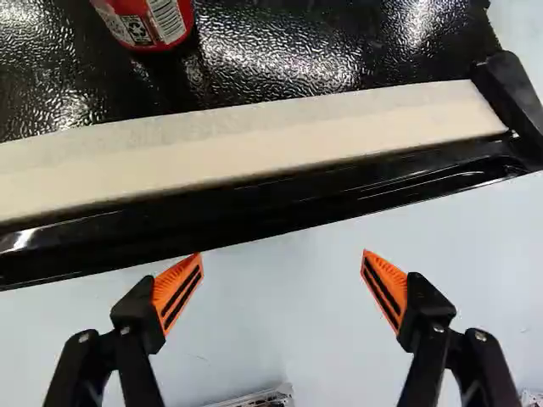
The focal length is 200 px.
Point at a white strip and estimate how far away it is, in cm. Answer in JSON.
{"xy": [131, 158], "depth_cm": 12.9}
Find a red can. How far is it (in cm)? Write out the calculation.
Position in the image: (144, 25)
Endpoints: (107, 25), (192, 25)
Apparent span = 192 − 107 = 85 px
Real span ≈ 5.4 cm
Distance = focal length × real span ÷ apparent span = 200 × 5.4 ÷ 85 = 12.7 cm
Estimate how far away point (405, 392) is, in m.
0.078
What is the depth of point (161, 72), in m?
0.143
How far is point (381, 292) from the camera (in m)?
0.144
